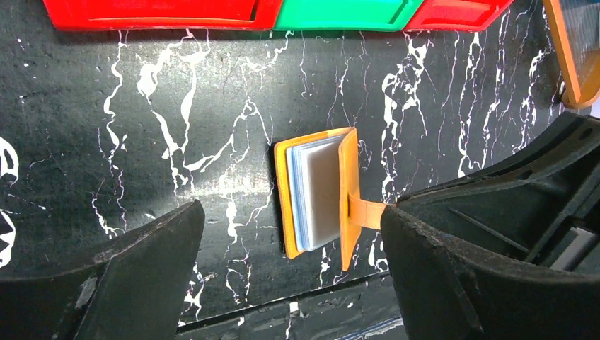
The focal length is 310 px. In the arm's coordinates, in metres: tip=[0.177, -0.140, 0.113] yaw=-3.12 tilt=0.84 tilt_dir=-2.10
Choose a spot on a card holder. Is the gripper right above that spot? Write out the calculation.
Card holder: at (361, 212)
Spot straight below the gripper: (224, 174)
Gap right in the picture ≈ 0.105 m
Gap up in the picture ≈ -0.036 m
Picture right, in the arm's axes = (cos(yaw), sin(yaw)) = (cos(-3.12), sin(-3.12)) = (-1.000, -0.022)
Picture up, in the arm's axes = (-sin(yaw), cos(yaw)) = (0.022, -1.000)
Move = gap right × picture right + gap up × picture up = 0.105 × (-1.000, -0.022) + (-0.036) × (0.022, -1.000) = (-0.106, 0.034) m
Goal = tip + move = (0.177, -0.140) + (-0.106, 0.034) = (0.071, -0.106) m
Length of the move = √((-0.106)² + 0.034²) = 0.111 m
Lined up (within 0.02 m)? 0.111 ≥ 0.02, so no
